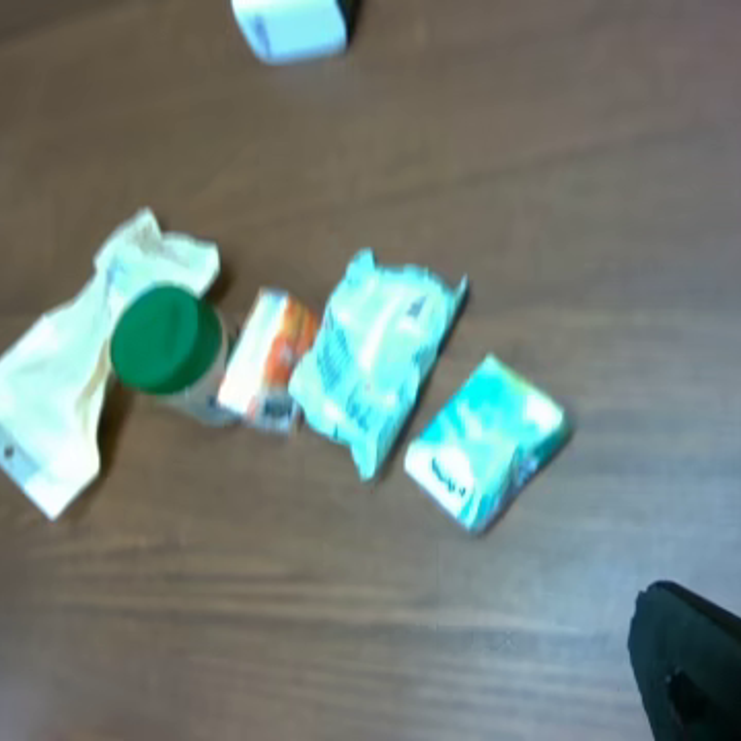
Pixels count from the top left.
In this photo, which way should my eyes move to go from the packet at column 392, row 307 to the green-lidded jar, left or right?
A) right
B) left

B

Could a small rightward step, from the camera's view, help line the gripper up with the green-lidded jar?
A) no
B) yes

A

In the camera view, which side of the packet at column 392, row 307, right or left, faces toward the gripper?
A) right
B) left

B

